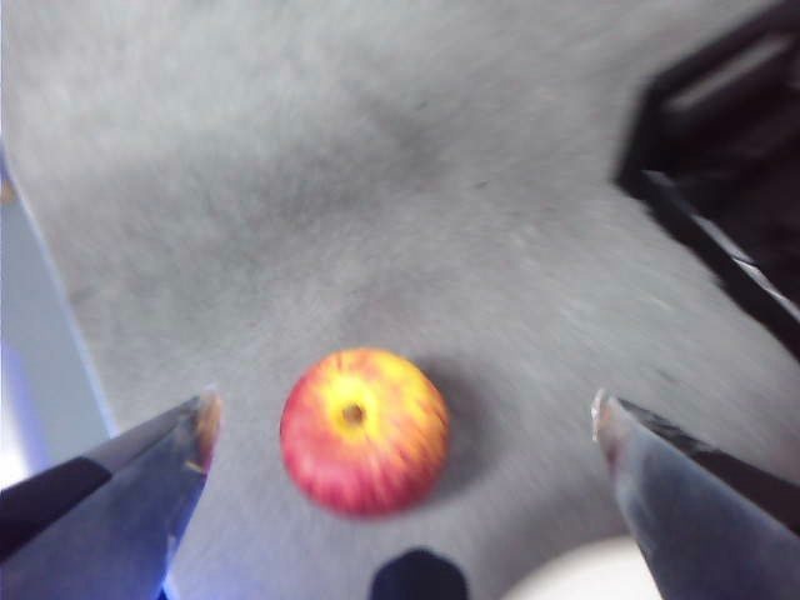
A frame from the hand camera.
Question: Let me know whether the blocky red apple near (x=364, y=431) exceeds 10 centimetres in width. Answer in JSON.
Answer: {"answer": false}

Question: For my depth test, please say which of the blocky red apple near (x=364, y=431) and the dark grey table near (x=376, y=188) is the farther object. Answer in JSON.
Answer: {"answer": "dark grey table"}

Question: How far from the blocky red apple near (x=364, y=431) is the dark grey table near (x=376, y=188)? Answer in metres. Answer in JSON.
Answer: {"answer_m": 0.179}

